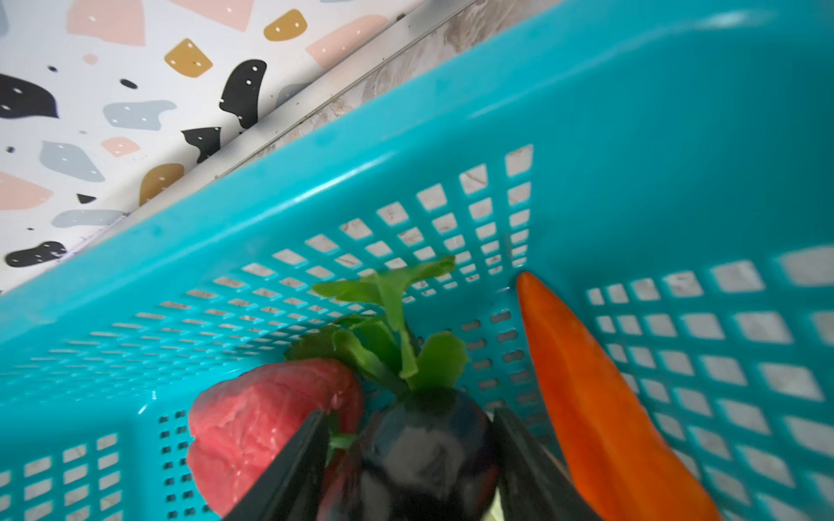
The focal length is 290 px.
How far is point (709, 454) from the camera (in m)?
0.08
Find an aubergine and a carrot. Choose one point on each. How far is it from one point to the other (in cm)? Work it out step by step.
Aubergine: at (418, 469), depth ≈ 7.1 cm
Carrot: at (632, 480), depth ≈ 8.5 cm
Gap across the image ≈ 6.4 cm
Depth gap = 8.5 − 7.1 = 1.4 cm
Total distance = √(gap across the image² + depth gap²) = √(6.4² + 1.4²) = 6.6 cm
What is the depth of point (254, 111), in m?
0.23
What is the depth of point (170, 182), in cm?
25.3
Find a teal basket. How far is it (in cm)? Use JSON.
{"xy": [673, 243], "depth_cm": 7.8}
